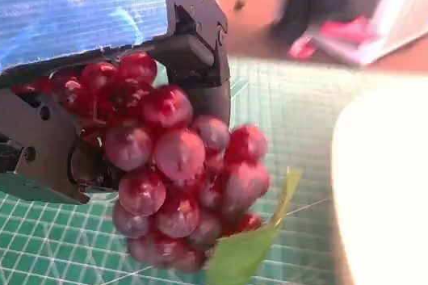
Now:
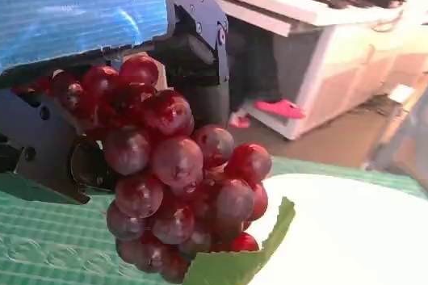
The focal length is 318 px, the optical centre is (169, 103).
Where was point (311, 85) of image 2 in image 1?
[392, 0]
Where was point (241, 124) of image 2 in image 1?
[304, 54]
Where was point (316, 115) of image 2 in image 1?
[396, 35]
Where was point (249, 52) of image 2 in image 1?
out of view
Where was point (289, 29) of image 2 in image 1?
out of view
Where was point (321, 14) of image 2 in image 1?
out of view
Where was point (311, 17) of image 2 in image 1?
out of view
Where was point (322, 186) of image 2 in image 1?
out of view
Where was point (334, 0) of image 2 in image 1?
out of view
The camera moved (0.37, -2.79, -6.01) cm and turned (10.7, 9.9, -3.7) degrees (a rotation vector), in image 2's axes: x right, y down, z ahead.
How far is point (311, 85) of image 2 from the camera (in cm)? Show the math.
In image 1: (392, 0)
Lens distortion: small
Without the rotation = (392, 0) rotated by (-10.7, -9.9, 3.7) degrees = (316, 80)
Disparity in x = 316 - 311 = 5 px, too small to triangulate
Depth ≈ 163.0 cm
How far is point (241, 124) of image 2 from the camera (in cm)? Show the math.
In image 1: (304, 54)
Lens distortion: small
Without the rotation = (304, 54) rotated by (-10.7, -9.9, 3.7) degrees = (243, 121)
Disparity in y = 121 - 124 = -3 px, too small to triangulate
Depth ≈ 188.6 cm
